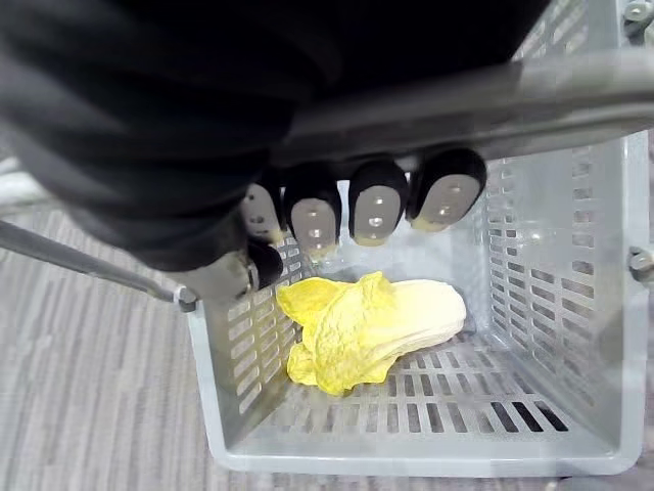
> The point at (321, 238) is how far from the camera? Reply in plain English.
That's 4.0 inches.
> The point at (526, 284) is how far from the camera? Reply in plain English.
That's 10.5 inches.
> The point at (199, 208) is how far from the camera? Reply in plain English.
That's 2.4 inches.
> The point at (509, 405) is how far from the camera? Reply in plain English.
That's 8.8 inches.
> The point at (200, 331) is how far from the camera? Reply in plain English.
That's 8.2 inches.
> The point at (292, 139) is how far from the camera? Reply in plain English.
That's 2.8 inches.
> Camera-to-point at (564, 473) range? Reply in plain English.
Close to 7.0 inches.
